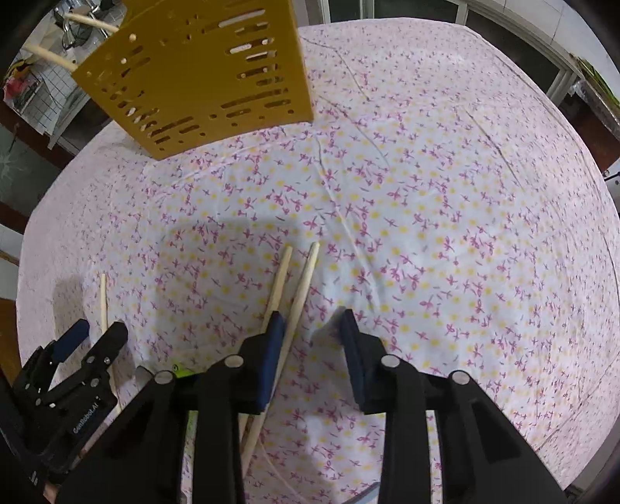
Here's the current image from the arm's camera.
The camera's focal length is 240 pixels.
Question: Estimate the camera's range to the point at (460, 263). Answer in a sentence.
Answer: The point at (460, 263) sits about 12.1 cm away.

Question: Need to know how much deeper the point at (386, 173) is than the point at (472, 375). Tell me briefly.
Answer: 3.8 cm farther.

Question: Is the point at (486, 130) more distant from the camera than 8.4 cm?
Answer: yep

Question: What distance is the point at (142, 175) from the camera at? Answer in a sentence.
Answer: The point at (142, 175) sits about 17.8 cm away.

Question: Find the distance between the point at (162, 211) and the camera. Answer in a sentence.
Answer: It's 16.1 cm away.

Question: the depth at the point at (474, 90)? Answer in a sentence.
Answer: It's 15.3 cm away.

